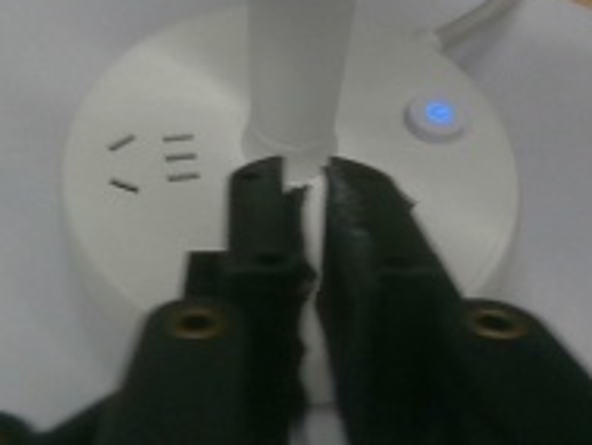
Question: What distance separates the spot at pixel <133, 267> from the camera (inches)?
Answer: 5.9 inches

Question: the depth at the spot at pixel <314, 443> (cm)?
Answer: 16.3 centimeters

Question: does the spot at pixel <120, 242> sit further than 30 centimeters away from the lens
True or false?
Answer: false

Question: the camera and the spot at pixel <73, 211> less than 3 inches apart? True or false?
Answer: false

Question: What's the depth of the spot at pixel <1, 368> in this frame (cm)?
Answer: 16.5 centimeters

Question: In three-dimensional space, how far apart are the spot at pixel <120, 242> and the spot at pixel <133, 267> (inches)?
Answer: 0.3 inches

